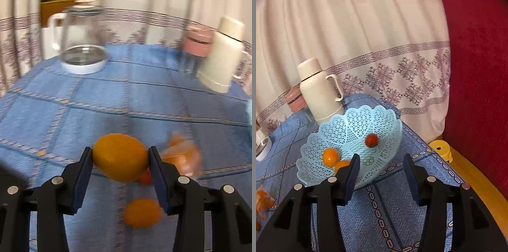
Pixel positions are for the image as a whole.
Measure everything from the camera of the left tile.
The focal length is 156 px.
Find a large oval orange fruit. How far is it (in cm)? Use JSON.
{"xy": [120, 158], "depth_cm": 10.4}
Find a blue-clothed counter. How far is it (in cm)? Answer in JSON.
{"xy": [97, 106], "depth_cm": 31.1}
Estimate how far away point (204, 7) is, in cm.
43.6
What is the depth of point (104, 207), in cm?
16.3
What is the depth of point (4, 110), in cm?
25.1
